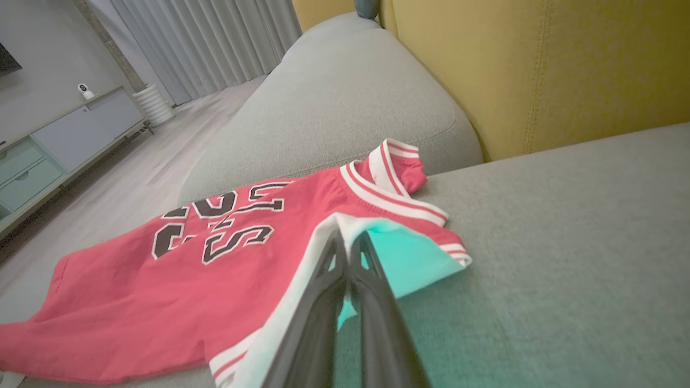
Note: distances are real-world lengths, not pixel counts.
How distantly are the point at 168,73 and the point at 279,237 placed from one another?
13.699 feet

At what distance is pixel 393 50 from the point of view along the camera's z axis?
2.519 ft

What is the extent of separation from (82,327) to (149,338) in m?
0.07

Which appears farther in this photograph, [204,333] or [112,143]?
[112,143]

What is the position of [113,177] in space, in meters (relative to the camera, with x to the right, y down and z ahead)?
(-1.750, -0.290, 1.955)

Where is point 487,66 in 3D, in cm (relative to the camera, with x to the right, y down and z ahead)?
(19.5, -20.5, 35.8)

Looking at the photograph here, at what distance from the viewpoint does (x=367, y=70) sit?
652 millimetres

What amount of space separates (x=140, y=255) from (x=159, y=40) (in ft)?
13.19

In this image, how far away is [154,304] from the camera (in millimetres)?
208

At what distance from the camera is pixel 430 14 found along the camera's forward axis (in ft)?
1.88

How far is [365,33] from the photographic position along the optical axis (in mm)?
1126

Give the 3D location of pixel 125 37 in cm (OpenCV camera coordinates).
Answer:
(-249.0, -201.2, 287.1)

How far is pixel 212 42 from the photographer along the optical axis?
306.6 centimetres

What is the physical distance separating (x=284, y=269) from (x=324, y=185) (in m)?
0.09

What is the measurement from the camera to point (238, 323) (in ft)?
0.55

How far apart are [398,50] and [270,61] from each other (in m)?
3.03

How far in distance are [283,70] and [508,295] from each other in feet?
3.65

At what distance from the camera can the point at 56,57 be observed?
210.7cm

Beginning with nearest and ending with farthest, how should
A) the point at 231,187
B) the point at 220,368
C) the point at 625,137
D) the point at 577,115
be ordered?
the point at 220,368 < the point at 625,137 < the point at 577,115 < the point at 231,187

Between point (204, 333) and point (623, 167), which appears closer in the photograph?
point (204, 333)

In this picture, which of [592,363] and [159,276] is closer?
[592,363]

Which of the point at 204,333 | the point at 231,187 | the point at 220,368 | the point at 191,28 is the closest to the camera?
the point at 220,368

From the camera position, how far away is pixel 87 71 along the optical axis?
2347 millimetres
